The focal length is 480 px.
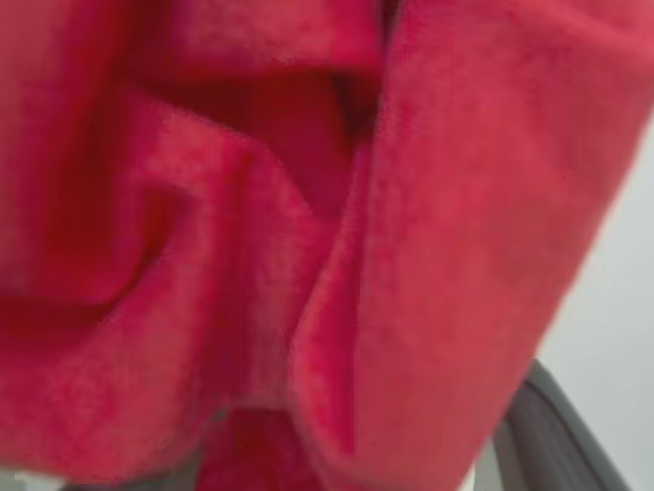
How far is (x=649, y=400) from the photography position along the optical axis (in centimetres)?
57.0

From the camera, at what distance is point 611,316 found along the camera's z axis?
1.921 ft

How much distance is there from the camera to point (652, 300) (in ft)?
1.784

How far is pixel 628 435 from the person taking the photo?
1.965 ft

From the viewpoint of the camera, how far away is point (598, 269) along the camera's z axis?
585 millimetres

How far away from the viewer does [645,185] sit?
1.717ft
